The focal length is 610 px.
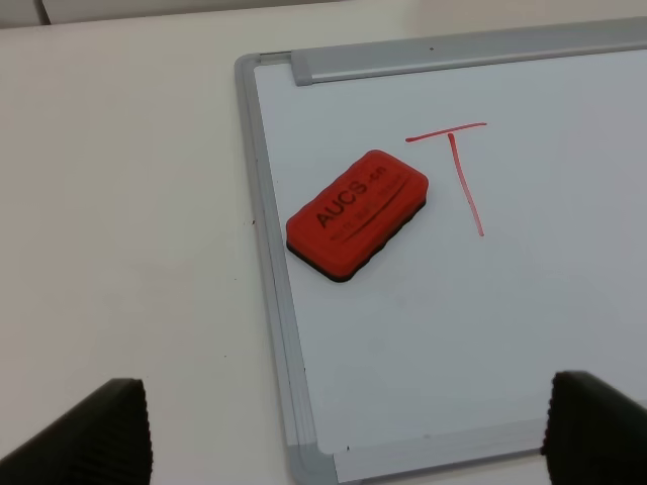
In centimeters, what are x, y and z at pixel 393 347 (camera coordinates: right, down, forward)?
(4.1, 6.5, 39.3)

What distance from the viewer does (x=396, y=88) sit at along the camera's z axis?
0.552 m

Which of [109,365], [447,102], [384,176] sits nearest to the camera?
[109,365]

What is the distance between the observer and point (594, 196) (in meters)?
0.478

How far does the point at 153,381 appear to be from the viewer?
372 mm

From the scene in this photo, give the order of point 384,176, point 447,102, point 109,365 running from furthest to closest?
point 447,102 > point 384,176 > point 109,365

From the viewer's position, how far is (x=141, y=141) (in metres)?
0.503

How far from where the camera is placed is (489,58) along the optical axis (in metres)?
0.580

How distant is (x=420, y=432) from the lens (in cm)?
35.6

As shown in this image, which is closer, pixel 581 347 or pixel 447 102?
pixel 581 347

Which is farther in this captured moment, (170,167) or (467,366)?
(170,167)

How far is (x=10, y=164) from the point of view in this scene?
483mm

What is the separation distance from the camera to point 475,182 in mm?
485

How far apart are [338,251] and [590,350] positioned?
174mm

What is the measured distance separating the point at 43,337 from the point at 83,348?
0.090 feet

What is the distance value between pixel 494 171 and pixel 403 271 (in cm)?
12.7

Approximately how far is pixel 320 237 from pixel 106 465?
0.327 m

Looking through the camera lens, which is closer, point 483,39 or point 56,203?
point 56,203

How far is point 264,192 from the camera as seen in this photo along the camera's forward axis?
1.560 feet

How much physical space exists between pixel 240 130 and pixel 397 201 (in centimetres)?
15.7

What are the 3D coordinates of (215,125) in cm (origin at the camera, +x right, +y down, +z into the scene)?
(-9.5, -10.1, 51.8)

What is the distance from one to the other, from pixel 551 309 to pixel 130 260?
0.950 feet

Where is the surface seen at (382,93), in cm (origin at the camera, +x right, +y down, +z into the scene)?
(4.8, -13.6, 54.7)
